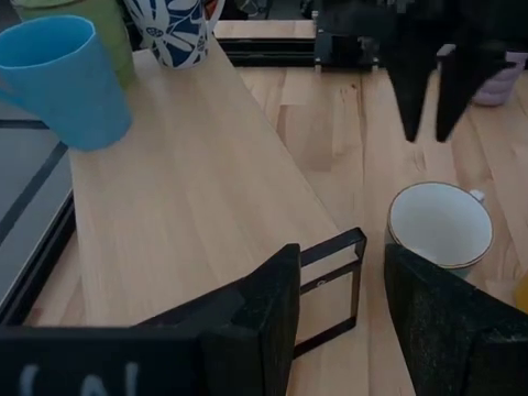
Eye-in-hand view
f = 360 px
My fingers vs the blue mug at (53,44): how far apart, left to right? left: 10.2 inches
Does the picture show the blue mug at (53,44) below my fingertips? nope
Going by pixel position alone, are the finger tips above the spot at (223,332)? yep
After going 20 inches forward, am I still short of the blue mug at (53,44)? nope
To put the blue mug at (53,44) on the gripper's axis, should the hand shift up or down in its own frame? up
